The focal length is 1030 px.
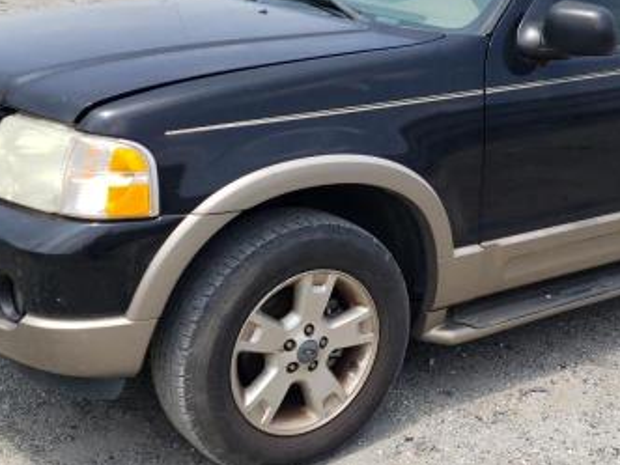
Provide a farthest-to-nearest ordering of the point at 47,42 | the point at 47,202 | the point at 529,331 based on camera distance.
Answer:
the point at 529,331
the point at 47,42
the point at 47,202

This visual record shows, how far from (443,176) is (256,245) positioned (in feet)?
2.43

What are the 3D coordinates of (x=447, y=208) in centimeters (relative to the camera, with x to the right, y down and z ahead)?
(47, -8, 348)

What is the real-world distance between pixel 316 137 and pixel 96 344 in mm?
879

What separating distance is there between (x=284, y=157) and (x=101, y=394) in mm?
886

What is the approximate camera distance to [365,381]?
11.2 feet

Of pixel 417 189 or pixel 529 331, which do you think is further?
pixel 529 331

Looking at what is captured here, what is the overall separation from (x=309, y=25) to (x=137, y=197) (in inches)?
42.8

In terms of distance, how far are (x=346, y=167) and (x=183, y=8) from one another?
1.25 meters

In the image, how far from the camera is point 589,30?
3.34m

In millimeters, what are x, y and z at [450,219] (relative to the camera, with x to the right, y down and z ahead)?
(484, -45, 3504)

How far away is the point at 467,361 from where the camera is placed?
165 inches

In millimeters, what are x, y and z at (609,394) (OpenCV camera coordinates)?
(1160, 632, 3907)

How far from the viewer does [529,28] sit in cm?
353

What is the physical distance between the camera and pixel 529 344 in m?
4.35

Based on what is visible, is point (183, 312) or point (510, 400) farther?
point (510, 400)

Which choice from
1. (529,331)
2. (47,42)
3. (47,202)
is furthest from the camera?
(529,331)

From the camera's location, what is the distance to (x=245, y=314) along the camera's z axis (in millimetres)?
3102

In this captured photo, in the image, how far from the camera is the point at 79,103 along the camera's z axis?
2.93 meters

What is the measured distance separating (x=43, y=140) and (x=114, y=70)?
0.99 ft

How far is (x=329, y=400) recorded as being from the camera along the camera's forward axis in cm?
339

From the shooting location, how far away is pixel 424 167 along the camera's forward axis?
3377 millimetres
